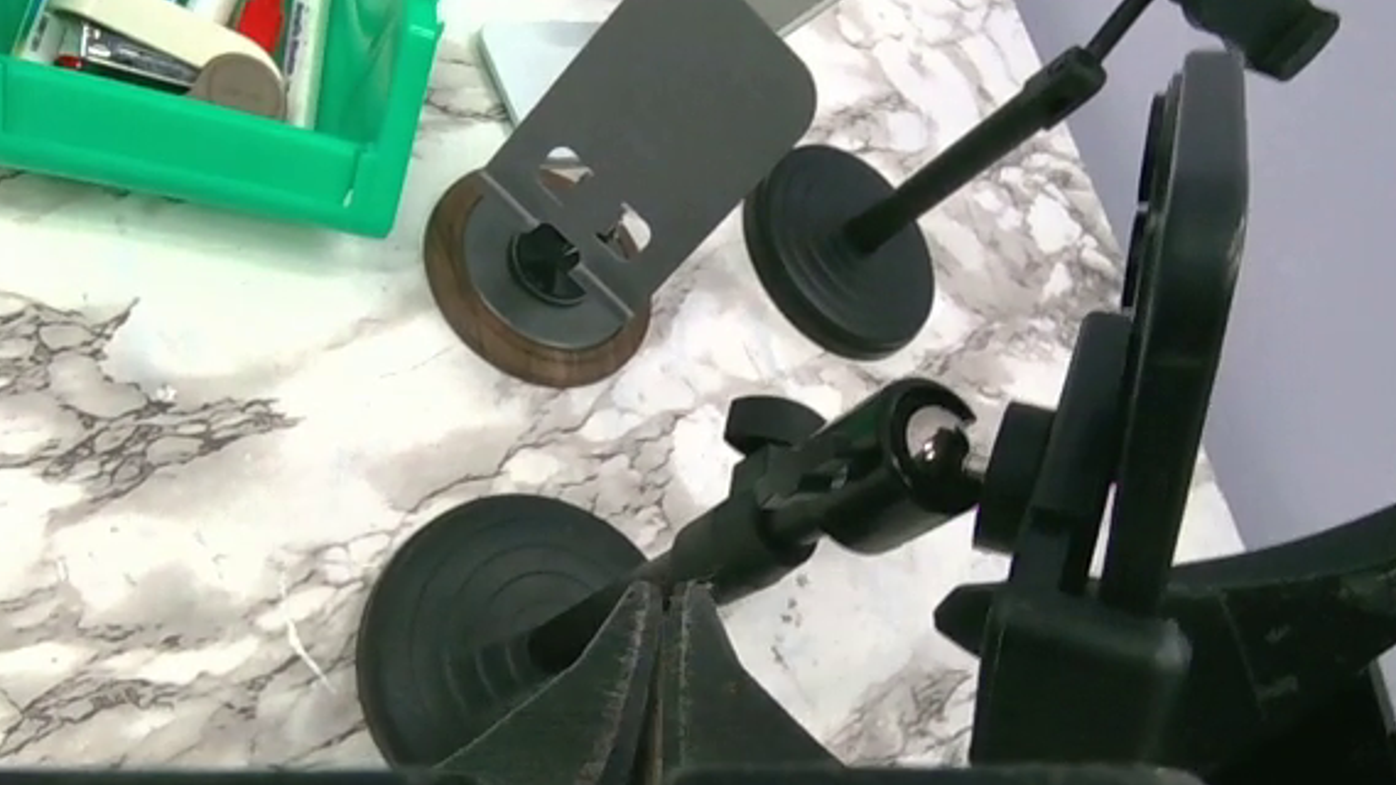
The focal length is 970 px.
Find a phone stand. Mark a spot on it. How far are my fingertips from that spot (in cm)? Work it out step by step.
Where the fingertips would meet: pixel (671, 607), depth ≈ 14.9 cm
Phone stand: pixel (683, 104), depth ≈ 30.2 cm
Forward = object depth - fingertip depth = 30.2 - 14.9 = 15.3 cm
Right of the fingertips ≈ -0.3 cm
Down from the fingertips ≈ -13.9 cm
Total distance = √(forward² + right² + down²) = √(15.3² + (-0.3)² + (-13.9)²) = 20.7 cm
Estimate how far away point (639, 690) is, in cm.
9.9
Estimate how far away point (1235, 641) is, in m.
0.209
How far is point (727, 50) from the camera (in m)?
0.295
